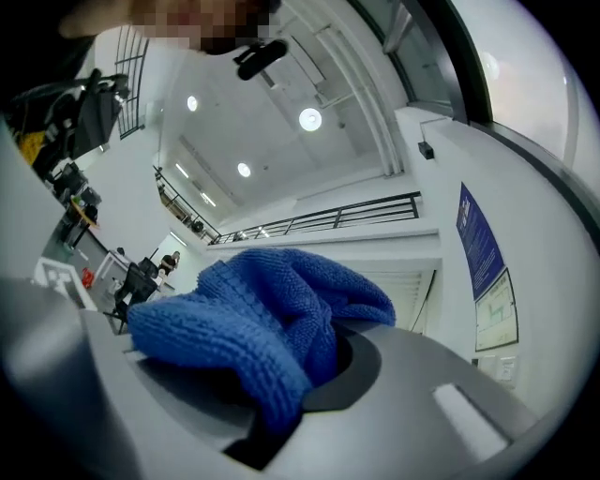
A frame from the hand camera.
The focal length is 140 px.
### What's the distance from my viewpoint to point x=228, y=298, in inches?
Roughly 2.5in from the viewpoint.

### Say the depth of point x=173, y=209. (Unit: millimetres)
4498mm, roughly.

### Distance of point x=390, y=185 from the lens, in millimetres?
Close to 2495mm.

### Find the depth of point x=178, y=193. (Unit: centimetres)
It's 465.4cm away.

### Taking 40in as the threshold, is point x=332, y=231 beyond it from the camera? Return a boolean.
True

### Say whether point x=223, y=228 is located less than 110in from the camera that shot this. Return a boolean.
False

